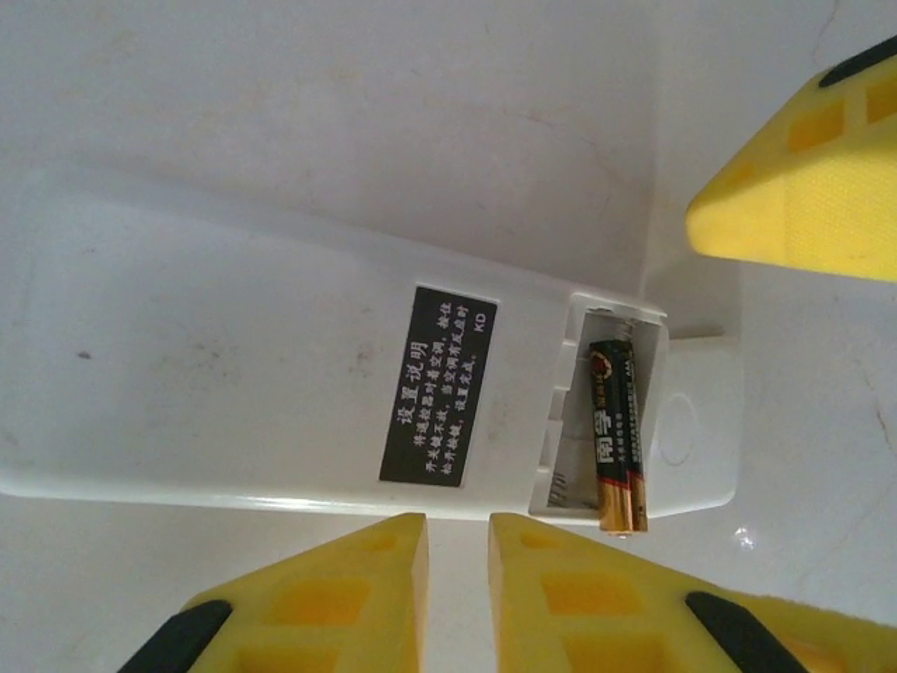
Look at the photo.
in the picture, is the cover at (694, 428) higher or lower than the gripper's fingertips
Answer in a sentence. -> In the picture, the cover at (694, 428) appears higher than the gripper's fingertips.
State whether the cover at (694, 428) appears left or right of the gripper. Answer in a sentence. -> Aligning the TCP with the cover at (694, 428) requires a shift to the right.
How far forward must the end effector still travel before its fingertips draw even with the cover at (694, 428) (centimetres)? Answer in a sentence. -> Only counting the approach direction, the cover at (694, 428) is forward of the fingertip plane by 5.6 cm.
